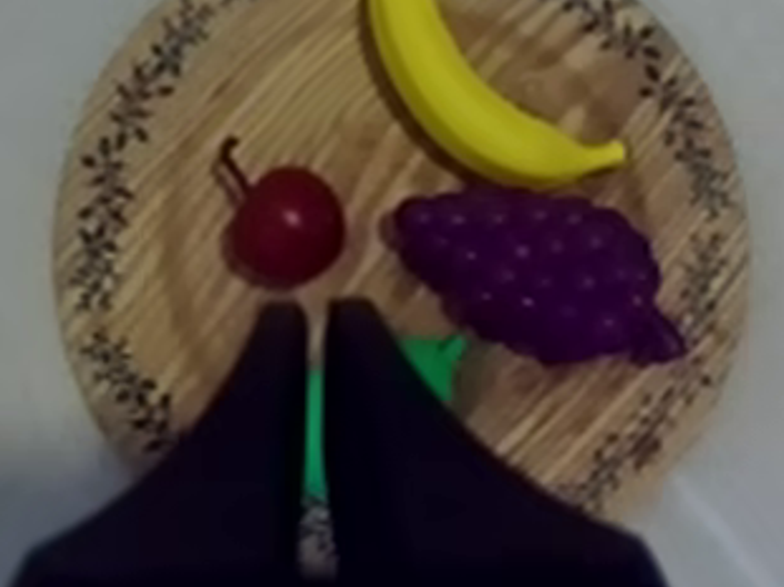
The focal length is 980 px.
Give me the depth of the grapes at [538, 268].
About 0.403 m.

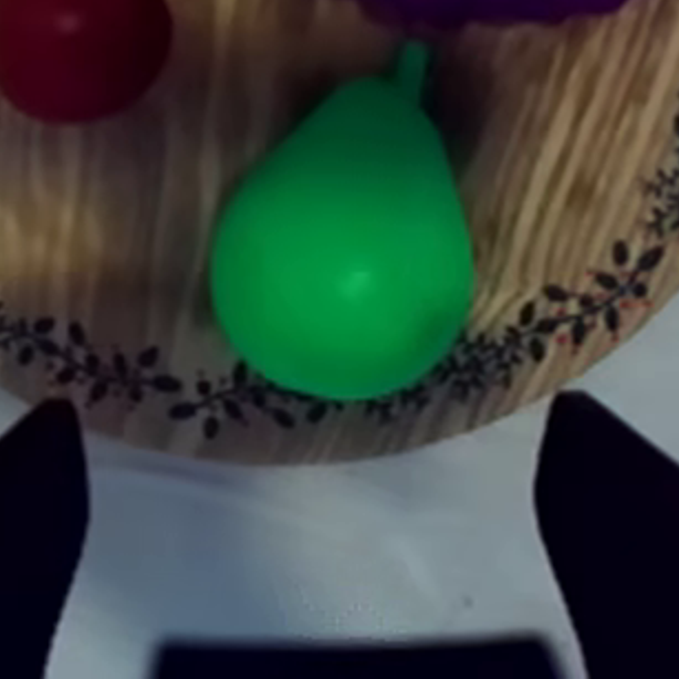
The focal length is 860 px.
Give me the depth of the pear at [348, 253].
About 0.206 m.

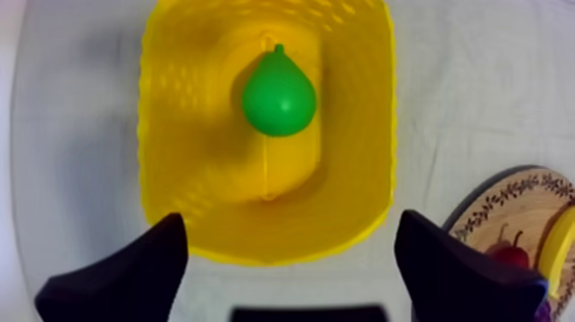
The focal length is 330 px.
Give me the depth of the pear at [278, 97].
About 0.272 m.

